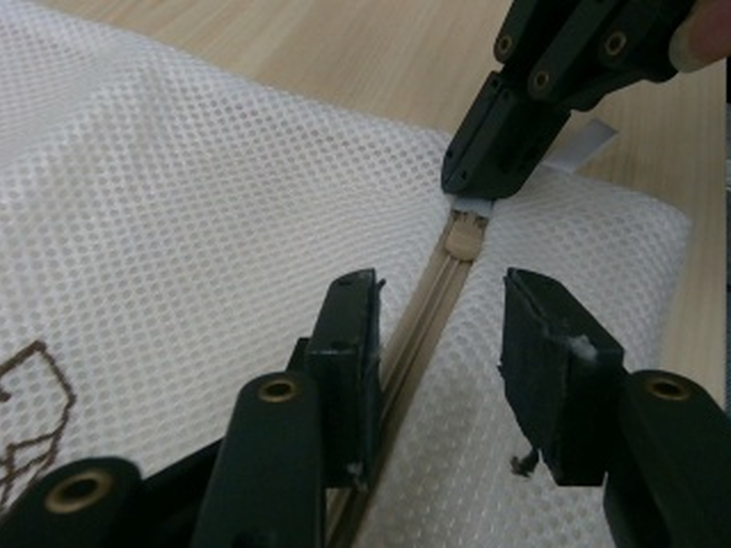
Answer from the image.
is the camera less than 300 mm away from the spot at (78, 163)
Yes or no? Yes.
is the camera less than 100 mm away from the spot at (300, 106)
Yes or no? No.
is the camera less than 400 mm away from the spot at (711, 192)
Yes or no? Yes.
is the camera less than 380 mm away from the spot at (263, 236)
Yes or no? Yes.
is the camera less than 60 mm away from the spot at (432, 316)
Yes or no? No.
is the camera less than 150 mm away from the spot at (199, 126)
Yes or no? No.
